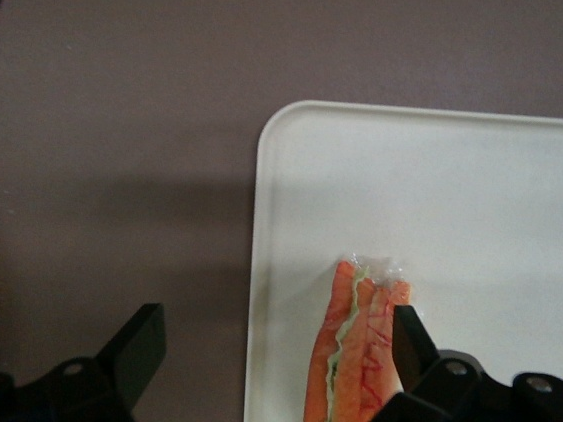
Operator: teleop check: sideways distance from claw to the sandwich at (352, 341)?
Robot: 35 millimetres right
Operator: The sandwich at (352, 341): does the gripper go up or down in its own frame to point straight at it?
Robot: down
